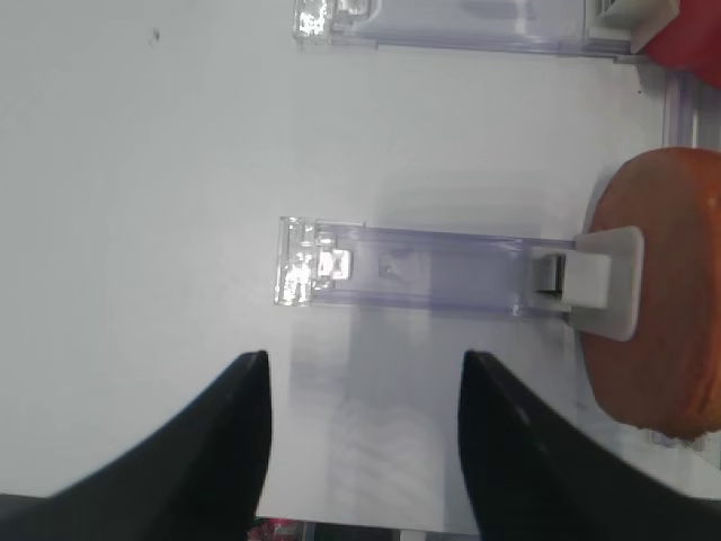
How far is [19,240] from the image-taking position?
243 millimetres

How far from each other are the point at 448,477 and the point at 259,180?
15.2cm

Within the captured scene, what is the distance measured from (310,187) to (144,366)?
106mm

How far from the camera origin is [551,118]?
242 millimetres

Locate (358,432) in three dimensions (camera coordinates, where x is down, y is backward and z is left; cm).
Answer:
(8.0, -23.8, 0.1)

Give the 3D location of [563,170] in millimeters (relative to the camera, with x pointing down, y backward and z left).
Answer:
(-33, -241, -88)

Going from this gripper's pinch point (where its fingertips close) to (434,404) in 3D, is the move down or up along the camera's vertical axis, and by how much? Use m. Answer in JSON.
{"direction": "down", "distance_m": 0.040}

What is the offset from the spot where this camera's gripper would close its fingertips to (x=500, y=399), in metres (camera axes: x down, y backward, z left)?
(-0.002, 0.027, -0.022)

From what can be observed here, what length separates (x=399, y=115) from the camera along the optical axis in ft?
0.798

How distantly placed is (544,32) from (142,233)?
0.197 m

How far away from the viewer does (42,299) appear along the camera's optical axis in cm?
24.2

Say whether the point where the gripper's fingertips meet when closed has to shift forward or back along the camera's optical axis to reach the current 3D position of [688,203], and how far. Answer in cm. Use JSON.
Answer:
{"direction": "forward", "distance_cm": 3.5}

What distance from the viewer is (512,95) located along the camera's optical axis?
0.796 ft

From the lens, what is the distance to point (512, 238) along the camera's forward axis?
0.240m

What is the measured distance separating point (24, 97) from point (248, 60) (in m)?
0.100

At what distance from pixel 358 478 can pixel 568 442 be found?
0.175 metres

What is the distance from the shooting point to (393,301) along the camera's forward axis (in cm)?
24.0

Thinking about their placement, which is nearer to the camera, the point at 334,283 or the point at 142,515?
the point at 142,515

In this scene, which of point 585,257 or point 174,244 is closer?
point 585,257

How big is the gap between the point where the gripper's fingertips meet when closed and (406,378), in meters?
0.122

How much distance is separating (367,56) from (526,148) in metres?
0.080

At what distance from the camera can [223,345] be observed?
241 millimetres

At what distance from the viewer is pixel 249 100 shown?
244 millimetres

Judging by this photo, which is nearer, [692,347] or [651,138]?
[692,347]

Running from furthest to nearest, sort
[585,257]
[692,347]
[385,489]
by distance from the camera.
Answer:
[385,489] → [585,257] → [692,347]

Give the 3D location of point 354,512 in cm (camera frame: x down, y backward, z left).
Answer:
(11.4, -23.8, 0.3)

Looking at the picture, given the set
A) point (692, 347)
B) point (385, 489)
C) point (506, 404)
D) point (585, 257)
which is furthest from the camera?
point (385, 489)
